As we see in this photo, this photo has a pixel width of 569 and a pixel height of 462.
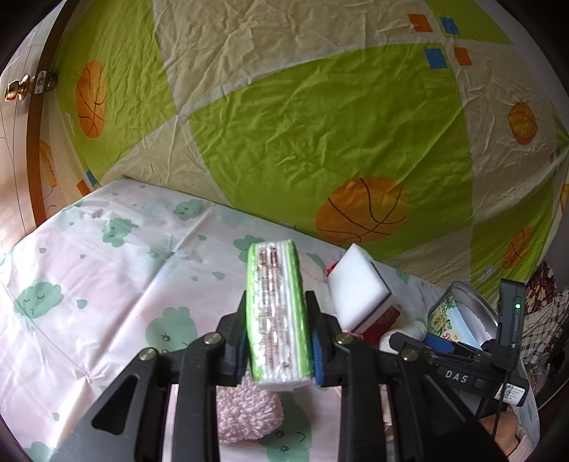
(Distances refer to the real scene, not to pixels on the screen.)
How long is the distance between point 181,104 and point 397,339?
1.324 ft

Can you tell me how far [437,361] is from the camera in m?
0.124

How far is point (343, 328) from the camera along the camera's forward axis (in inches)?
7.68

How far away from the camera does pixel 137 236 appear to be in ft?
0.759

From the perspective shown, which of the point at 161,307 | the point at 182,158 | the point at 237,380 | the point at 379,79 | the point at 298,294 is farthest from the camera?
the point at 182,158

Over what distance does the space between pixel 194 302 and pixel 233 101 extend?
0.824ft

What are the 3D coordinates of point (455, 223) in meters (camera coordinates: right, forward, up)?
(0.347, 0.321, 0.038)

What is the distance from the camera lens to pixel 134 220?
253mm

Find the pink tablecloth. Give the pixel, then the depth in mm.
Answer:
[106,284], 162 mm

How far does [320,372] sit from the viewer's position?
0.065 meters

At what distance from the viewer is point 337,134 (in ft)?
0.841

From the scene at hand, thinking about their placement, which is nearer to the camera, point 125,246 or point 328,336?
point 328,336

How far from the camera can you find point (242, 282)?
0.241 metres

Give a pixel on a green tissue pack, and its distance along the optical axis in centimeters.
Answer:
[275,302], 8.9 centimeters

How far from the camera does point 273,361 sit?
0.074 m

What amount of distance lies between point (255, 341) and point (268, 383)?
0.059ft

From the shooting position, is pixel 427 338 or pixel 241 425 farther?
pixel 427 338

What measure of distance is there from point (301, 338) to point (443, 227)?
405mm

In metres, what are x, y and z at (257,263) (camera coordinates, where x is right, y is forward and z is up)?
(-0.010, 0.103, -0.010)
